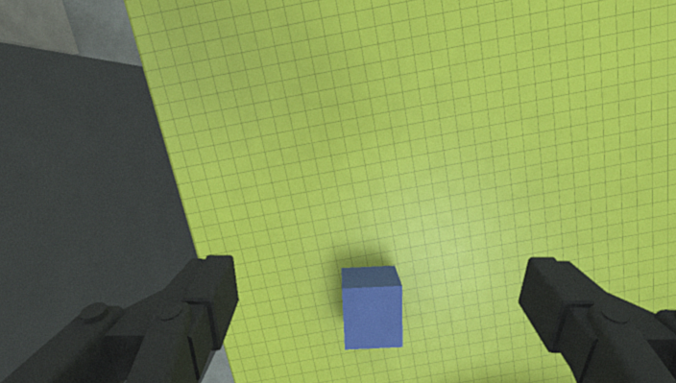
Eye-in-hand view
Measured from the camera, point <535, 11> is 180 mm away.
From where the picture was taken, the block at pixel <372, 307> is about 191 mm away.
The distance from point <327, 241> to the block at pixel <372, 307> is 42 mm.
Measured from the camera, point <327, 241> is 207 mm away.
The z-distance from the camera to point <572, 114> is 192 mm.
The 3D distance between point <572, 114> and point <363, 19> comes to 117 mm.
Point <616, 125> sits 193 mm from the camera.
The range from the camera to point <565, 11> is 180 mm.
